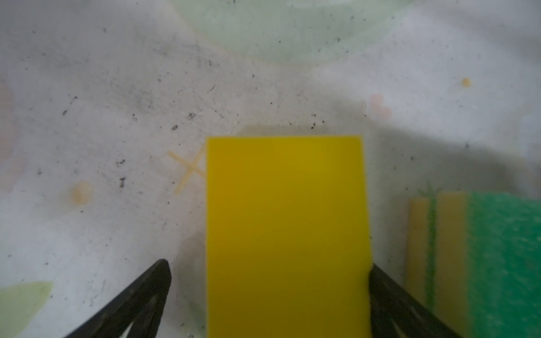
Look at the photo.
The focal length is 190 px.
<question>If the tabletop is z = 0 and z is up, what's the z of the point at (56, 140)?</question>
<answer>Its height is 0.0 cm.</answer>
